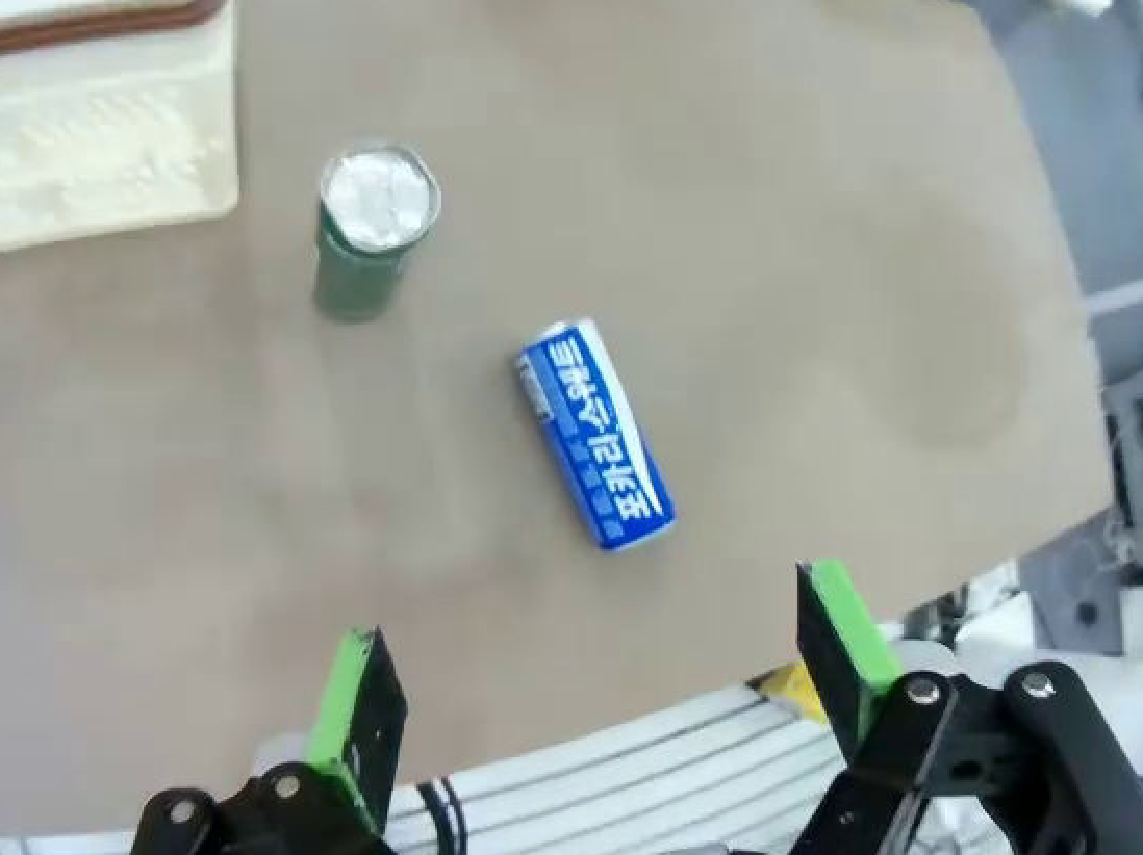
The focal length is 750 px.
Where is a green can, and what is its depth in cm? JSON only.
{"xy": [379, 200], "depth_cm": 31.9}
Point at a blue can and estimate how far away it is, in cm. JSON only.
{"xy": [565, 369], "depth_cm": 42.3}
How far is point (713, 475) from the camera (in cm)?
49.8
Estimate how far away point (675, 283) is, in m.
0.517
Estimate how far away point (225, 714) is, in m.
0.367
